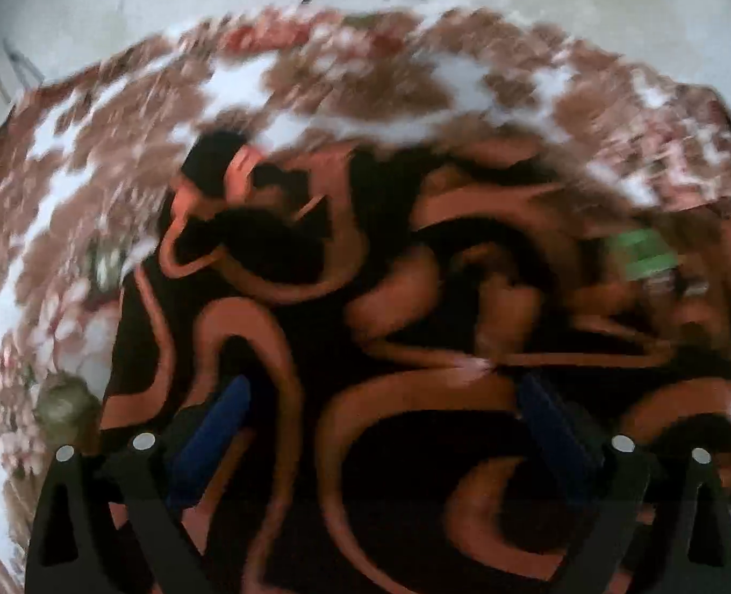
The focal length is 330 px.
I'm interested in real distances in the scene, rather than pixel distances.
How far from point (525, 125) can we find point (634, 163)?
0.160 m

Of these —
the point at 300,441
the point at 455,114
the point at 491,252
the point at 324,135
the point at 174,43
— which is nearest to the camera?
the point at 300,441

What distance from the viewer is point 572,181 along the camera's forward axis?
10.11 inches

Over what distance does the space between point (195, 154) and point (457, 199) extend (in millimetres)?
138

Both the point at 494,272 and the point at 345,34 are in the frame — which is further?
the point at 345,34

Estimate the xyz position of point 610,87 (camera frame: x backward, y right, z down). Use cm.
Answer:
(-37.3, 42.8, -36.6)

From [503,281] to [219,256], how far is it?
0.120 meters

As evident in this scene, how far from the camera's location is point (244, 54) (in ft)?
1.062

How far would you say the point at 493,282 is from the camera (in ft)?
0.407

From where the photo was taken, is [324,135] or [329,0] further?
[329,0]

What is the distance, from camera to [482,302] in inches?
4.76

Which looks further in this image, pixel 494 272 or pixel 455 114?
pixel 455 114

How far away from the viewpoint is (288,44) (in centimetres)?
33.2

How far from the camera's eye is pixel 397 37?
1.178 feet

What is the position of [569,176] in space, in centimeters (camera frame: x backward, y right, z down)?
(-26.3, 19.8, -11.6)

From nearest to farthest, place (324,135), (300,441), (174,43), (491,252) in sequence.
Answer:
(300,441), (491,252), (324,135), (174,43)

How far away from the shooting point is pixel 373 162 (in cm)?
15.7

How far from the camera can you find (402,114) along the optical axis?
0.284 meters

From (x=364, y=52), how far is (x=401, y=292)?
0.369 meters

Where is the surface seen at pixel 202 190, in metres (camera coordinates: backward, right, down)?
(-0.141, -0.080, -0.051)

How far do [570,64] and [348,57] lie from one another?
0.383m

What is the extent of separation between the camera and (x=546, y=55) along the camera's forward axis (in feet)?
1.201

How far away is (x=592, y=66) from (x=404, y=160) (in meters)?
0.552
